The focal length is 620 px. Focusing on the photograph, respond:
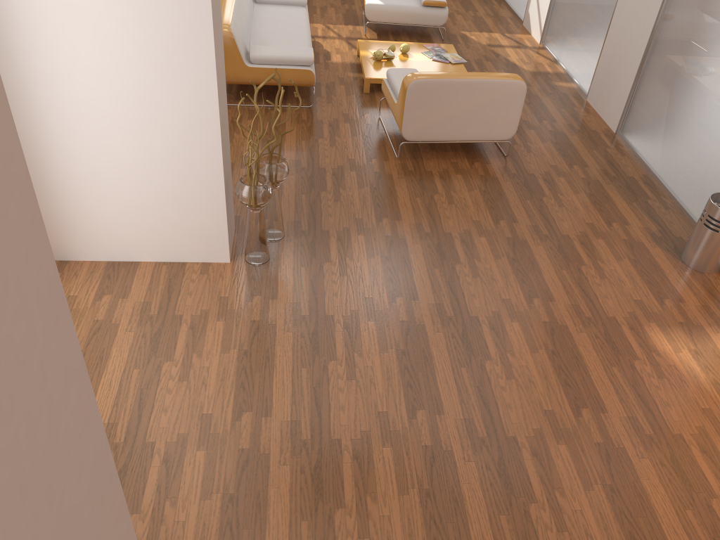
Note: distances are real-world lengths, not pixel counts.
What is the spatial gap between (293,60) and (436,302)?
2717mm

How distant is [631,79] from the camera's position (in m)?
5.21

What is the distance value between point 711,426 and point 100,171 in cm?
328

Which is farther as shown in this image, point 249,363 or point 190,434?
point 249,363

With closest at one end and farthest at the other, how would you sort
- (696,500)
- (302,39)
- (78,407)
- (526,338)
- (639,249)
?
(78,407) < (696,500) < (526,338) < (639,249) < (302,39)

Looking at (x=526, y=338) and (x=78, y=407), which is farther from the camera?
(x=526, y=338)

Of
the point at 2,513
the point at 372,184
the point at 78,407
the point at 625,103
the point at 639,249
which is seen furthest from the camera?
the point at 625,103

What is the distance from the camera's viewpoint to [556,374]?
10.4 ft

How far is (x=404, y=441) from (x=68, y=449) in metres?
1.89

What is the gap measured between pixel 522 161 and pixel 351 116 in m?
1.48

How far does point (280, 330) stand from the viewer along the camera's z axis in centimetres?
327

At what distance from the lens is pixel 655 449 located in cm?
284

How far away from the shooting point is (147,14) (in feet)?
9.09

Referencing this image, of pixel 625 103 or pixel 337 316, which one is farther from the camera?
pixel 625 103

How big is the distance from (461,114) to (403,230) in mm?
1141

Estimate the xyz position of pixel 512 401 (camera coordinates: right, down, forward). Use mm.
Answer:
(737, 632, 3005)

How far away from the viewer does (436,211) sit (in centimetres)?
426

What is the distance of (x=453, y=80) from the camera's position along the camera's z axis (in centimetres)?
443

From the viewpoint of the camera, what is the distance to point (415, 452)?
274 centimetres

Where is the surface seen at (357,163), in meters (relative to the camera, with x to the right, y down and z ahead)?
(-0.02, -0.80, 4.71)

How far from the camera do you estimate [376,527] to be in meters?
2.45

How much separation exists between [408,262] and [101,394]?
73.1 inches

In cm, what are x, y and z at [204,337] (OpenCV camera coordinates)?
(-79, 35, 318)
